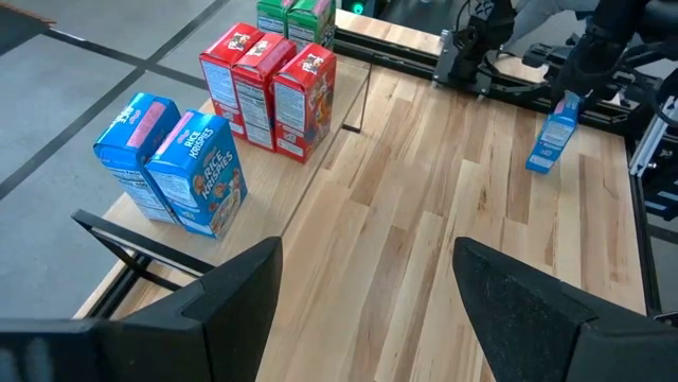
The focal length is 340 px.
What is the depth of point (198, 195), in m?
0.310
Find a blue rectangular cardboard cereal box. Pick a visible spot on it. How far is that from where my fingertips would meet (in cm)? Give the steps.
Where the fingertips would meet: pixel (372, 254), depth ≈ 11.0 cm
Blue rectangular cardboard cereal box: pixel (128, 142), depth ≈ 29.2 cm
Ahead = object depth − fingertip depth = 29.2 − 11.0 = 18.2 cm
Right of the fingertips ≈ -19.2 cm
Down from the fingertips ≈ -6.3 cm
Distance = √(ahead² + right² + down²) = √(18.2² + (-19.2)² + (-6.3)²) = 27.2 cm
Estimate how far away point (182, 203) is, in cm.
32.3
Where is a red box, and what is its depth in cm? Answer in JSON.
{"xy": [271, 52], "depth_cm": 37.2}
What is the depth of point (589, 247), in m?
0.575
